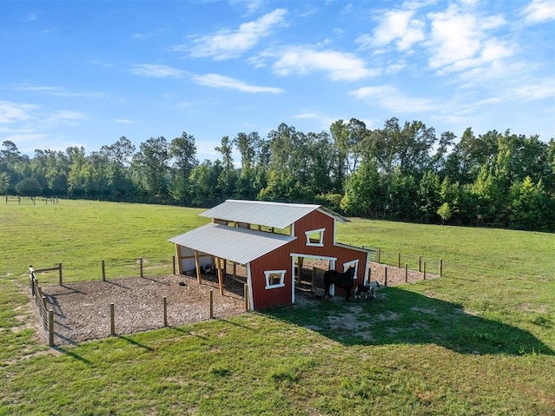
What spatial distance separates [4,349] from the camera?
11.0m

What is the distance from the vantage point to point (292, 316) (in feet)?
47.3

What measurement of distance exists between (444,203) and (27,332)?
53.7 m

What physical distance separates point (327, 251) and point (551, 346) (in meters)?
9.22

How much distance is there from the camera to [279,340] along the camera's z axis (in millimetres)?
12070

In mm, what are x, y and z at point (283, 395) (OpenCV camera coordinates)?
(151, 4668, 8875)

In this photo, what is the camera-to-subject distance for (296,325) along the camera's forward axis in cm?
1351

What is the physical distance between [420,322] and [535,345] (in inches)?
146

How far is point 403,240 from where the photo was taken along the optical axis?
1434 inches

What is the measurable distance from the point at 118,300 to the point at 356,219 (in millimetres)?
46237

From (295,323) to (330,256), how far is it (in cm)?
509

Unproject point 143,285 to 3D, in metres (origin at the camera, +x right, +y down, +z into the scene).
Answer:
(-6.98, 4.03, 18.60)

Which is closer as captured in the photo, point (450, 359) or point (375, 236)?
point (450, 359)

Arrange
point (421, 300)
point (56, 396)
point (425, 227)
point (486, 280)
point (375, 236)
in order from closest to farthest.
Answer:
point (56, 396) → point (421, 300) → point (486, 280) → point (375, 236) → point (425, 227)

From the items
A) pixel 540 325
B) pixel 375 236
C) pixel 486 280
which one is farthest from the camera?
pixel 375 236

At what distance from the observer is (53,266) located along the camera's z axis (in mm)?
21748

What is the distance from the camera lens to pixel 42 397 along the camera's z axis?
8.57 metres

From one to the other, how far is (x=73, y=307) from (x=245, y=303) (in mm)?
7229

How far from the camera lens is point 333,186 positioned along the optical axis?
243 ft

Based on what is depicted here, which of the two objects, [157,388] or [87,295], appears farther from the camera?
[87,295]

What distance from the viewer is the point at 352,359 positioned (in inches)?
425

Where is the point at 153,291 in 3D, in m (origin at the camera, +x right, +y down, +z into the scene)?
(-6.14, 4.12, 17.63)

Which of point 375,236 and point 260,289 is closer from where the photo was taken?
point 260,289
